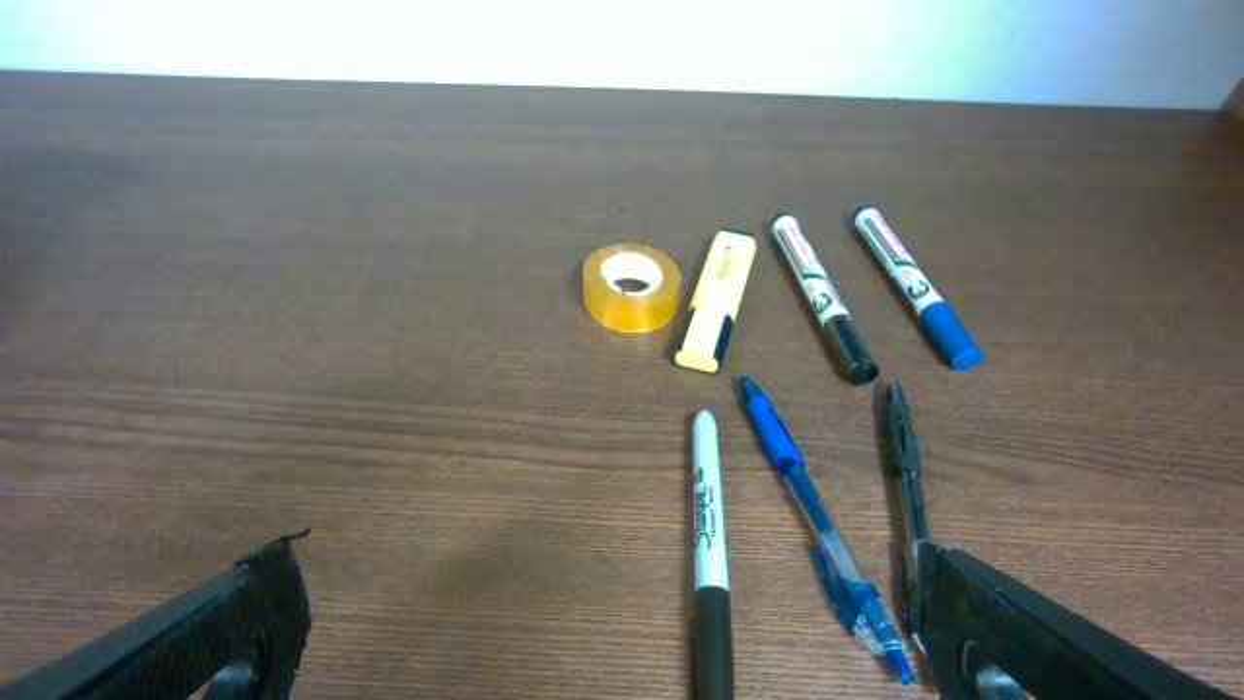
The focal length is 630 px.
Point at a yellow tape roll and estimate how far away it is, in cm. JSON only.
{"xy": [632, 280], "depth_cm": 36.3}
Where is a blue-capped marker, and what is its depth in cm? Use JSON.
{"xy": [939, 319], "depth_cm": 33.4}
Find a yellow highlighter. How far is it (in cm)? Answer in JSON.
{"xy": [727, 265], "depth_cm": 36.1}
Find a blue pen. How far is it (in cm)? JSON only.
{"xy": [858, 603], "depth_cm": 22.6}
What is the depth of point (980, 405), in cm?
30.8
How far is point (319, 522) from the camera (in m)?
0.253
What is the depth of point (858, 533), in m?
0.256
